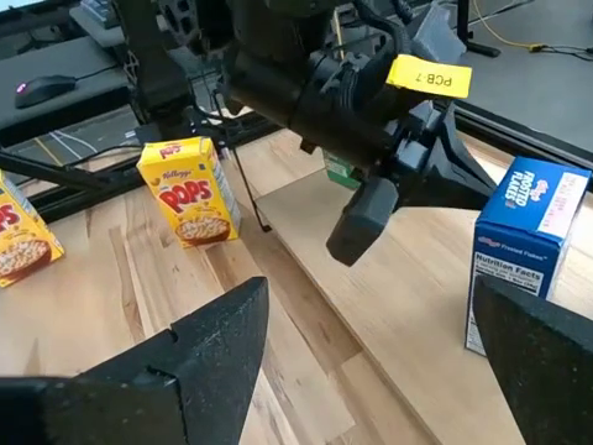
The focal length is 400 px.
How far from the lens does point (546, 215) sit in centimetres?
19.6

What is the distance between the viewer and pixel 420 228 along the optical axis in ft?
1.26

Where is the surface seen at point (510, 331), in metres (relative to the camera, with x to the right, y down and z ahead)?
(0.046, 0.024, 0.082)

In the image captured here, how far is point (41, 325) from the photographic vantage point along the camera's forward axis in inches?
18.55

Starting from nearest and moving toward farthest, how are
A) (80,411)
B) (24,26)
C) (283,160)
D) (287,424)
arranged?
(80,411), (287,424), (283,160), (24,26)

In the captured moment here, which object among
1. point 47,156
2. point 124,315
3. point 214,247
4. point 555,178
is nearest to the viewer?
point 555,178

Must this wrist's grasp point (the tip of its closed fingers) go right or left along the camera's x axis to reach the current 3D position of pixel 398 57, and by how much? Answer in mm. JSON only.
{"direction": "right", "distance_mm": 30}

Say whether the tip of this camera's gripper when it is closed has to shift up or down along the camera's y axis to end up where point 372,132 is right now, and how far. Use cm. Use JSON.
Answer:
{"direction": "up", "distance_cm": 7.5}

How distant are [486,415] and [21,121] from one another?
999 millimetres

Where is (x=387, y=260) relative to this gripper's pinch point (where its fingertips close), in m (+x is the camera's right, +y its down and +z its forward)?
(0.061, 0.016, 0.258)

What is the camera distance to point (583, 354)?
0.200 ft

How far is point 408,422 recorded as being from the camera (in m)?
0.30

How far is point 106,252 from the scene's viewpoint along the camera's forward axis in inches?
21.59

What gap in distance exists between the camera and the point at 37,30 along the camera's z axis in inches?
127.71

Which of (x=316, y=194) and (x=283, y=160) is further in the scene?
(x=283, y=160)

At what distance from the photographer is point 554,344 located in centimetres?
6.8

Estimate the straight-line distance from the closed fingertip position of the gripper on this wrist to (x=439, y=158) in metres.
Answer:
0.17

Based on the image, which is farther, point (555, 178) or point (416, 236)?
point (416, 236)

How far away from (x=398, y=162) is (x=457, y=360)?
14.8 cm

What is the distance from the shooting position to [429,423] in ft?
0.81

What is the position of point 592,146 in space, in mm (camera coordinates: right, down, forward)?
(1563, -404, 1963)

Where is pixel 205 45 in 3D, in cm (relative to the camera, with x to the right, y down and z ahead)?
(-6.1, -12.1, 28.2)

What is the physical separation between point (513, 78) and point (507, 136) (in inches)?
107.87

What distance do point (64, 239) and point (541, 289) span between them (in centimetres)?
59.7

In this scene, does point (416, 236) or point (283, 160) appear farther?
point (283, 160)

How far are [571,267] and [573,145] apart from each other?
2.12 metres
